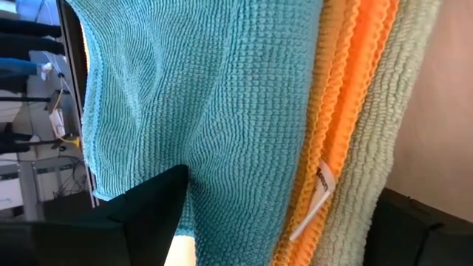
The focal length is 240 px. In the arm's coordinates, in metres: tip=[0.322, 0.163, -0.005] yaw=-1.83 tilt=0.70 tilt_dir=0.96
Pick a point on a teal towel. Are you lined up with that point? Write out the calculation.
Teal towel: pixel (199, 80)
Going straight down, the gripper lands at: (260, 177)
Error right in the image ≈ -0.022 m
Error up in the image ≈ 0.044 m
Image right, in the arm's axes = (cos(yaw), sin(yaw)) = (cos(-1.83), sin(-1.83)) = (-0.256, -0.967)
Image up, in the arm's axes = (-sin(yaw), cos(yaw)) = (0.967, -0.256)
Move = error right · image right + error up · image up = -0.022 · (-0.256, -0.967) + 0.044 · (0.967, -0.256) = (0.048, 0.010) m
Goal = tip + move = (0.322, 0.163) + (0.048, 0.010) = (0.370, 0.173) m
Length of the move = √(0.048² + 0.010²) = 0.049 m
Lined up (within 0.02 m)? 0.049 ≥ 0.02, so no
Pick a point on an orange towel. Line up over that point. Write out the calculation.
Orange towel: pixel (357, 21)
Going straight down, the gripper lands at: (260, 177)
Error right in the image ≈ 0.040 m
Error up in the image ≈ 0.057 m
Image right, in the arm's axes = (cos(yaw), sin(yaw)) = (cos(-1.83), sin(-1.83)) = (-0.256, -0.967)
Image up, in the arm's axes = (-sin(yaw), cos(yaw)) = (0.967, -0.256)
Move = error right · image right + error up · image up = 0.040 · (-0.256, -0.967) + 0.057 · (0.967, -0.256) = (0.045, -0.053) m
Goal = tip + move = (0.322, 0.163) + (0.045, -0.053) = (0.367, 0.110) m
Length of the move = √(0.045² + (-0.053)²) = 0.070 m
Already lined up (within 0.02 m)? 0.070 ≥ 0.02, so no
